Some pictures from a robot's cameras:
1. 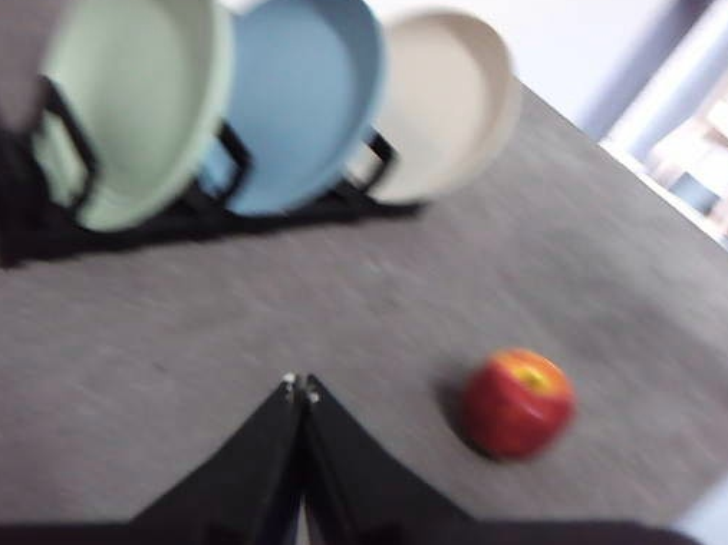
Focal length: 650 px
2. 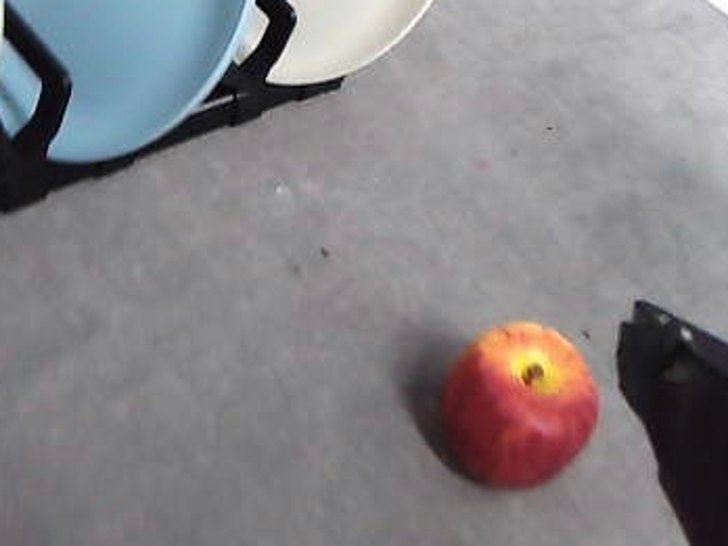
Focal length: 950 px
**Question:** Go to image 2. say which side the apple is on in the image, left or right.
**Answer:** right

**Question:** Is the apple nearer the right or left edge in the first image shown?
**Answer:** right

